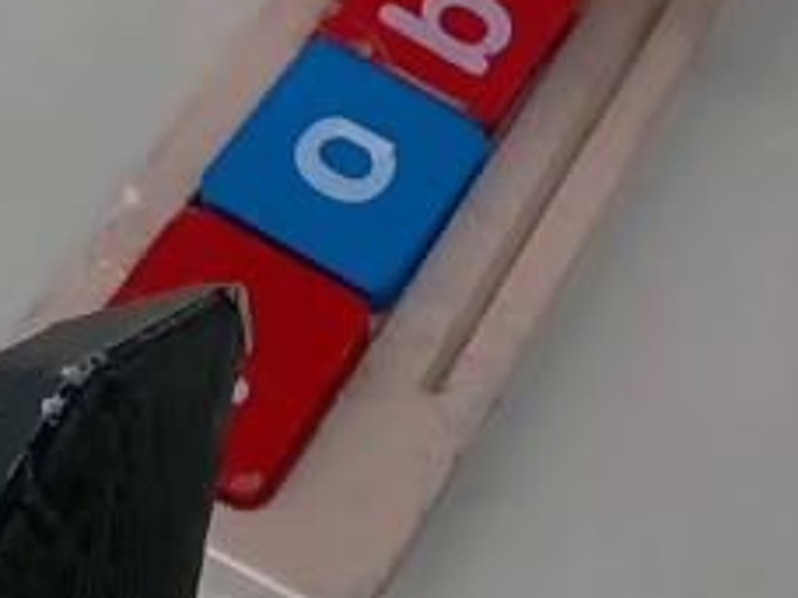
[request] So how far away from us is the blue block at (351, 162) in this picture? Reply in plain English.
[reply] From the viewpoint of this photo, the blue block at (351, 162) is 194 millimetres away.
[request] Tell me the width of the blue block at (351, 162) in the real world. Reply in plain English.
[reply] To grasp the blue block at (351, 162), the gripper must open about 31 millimetres.
